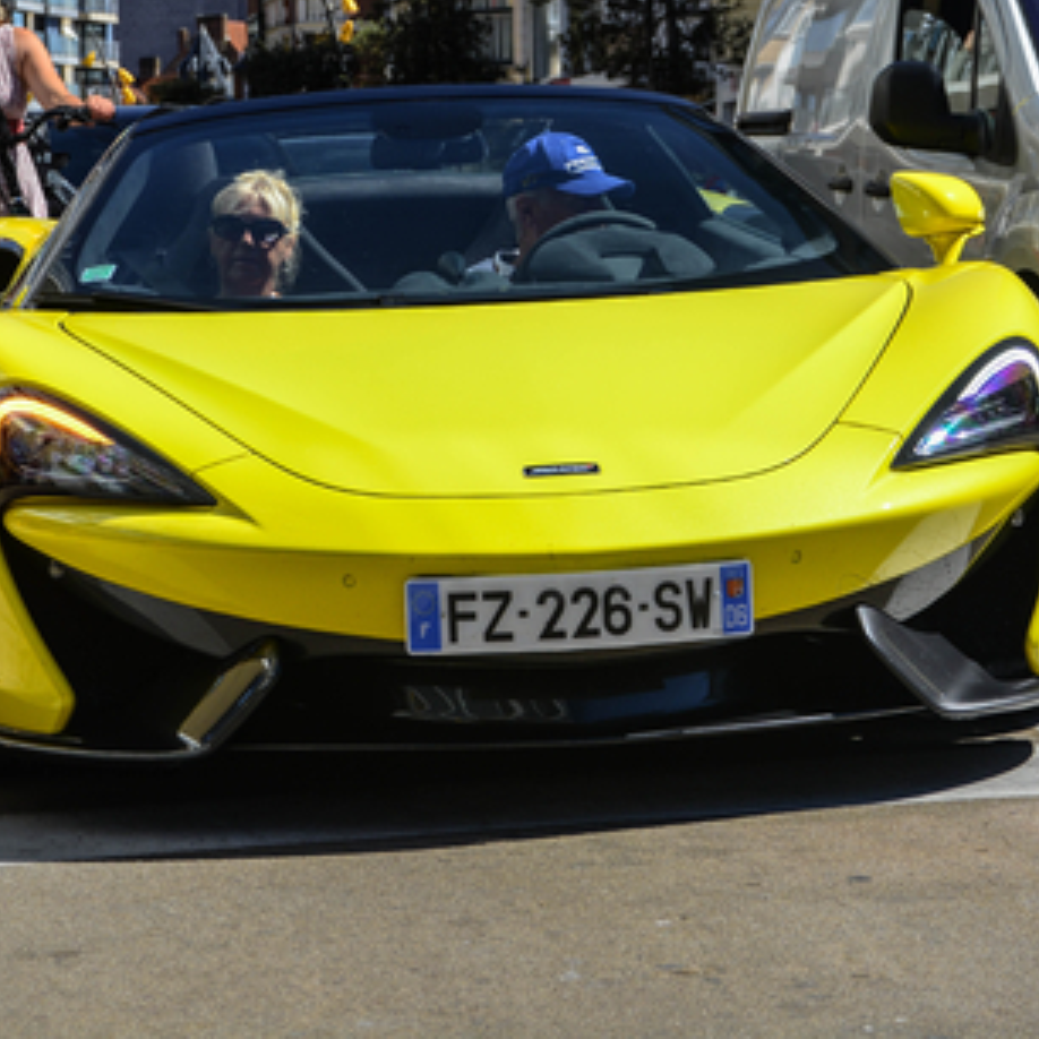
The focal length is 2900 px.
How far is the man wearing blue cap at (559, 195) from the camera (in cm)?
585.5
